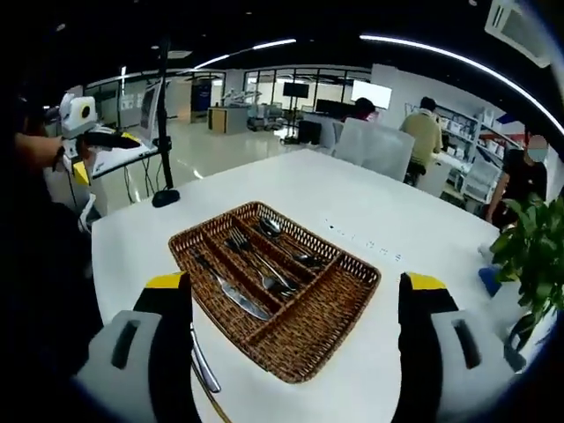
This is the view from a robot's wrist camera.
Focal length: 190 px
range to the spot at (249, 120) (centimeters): 530
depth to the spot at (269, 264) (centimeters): 35
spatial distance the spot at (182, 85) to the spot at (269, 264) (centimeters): 681
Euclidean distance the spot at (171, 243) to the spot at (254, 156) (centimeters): 330
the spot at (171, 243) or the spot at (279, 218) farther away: spot at (279, 218)
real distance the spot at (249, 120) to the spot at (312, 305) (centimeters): 576
